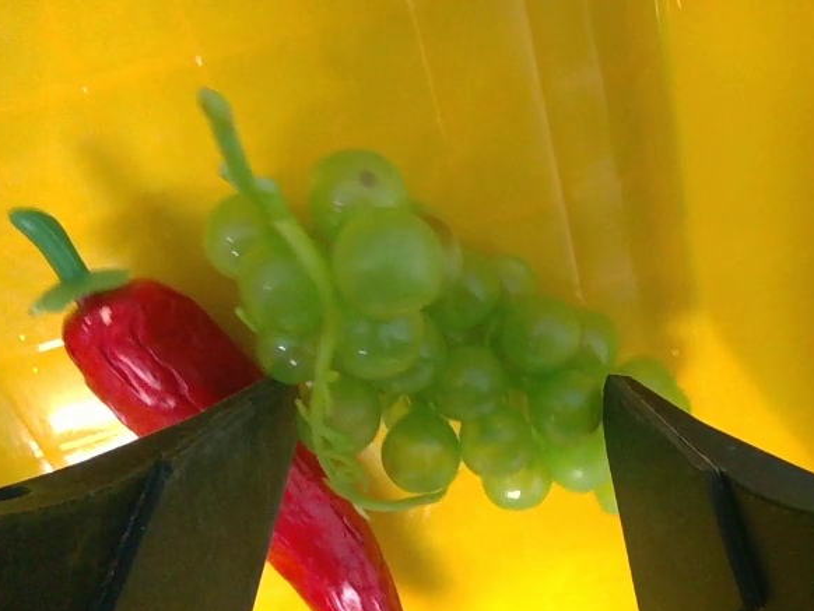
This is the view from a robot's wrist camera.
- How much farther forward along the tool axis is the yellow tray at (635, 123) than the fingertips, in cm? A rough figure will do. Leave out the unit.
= 6
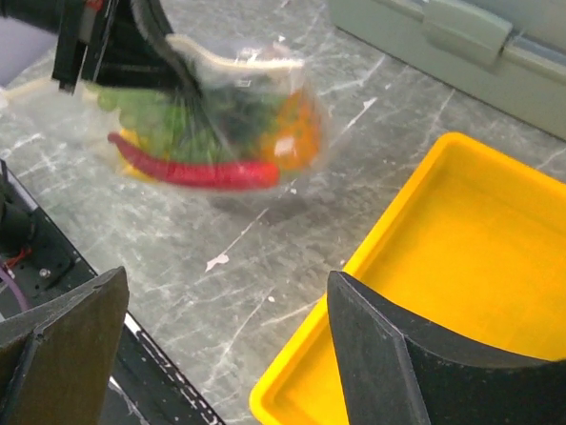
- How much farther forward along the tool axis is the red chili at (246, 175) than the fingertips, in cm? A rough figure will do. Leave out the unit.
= 19
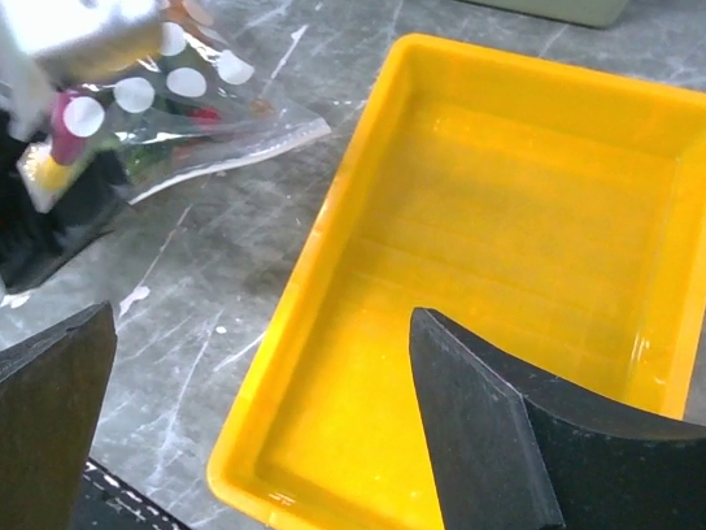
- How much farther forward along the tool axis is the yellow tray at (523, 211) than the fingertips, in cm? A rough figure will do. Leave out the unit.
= 22
